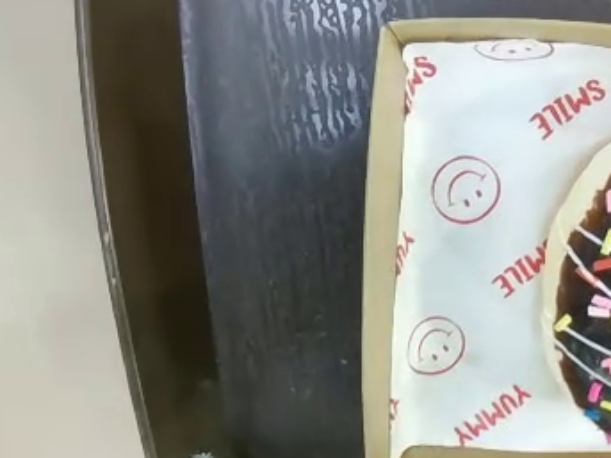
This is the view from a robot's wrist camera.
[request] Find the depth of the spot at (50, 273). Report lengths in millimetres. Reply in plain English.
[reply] Along the camera's viewing axis, the spot at (50, 273) is 415mm out.
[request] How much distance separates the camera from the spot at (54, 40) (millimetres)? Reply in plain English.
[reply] Relative to the camera, the spot at (54, 40) sits at a depth of 373mm.
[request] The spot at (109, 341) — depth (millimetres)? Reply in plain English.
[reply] The spot at (109, 341) is at a depth of 426mm.
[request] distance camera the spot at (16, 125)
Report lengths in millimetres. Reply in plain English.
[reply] From the lens, the spot at (16, 125) is about 388mm away.
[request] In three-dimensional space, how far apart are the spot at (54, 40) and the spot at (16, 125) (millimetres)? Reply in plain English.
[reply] Measured in 3D, the distance from the spot at (54, 40) to the spot at (16, 125) is 60mm.
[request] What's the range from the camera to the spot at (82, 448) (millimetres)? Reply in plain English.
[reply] The camera is separated from the spot at (82, 448) by 452mm.
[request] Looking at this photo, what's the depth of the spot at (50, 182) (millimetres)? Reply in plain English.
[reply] The camera is separated from the spot at (50, 182) by 398mm.
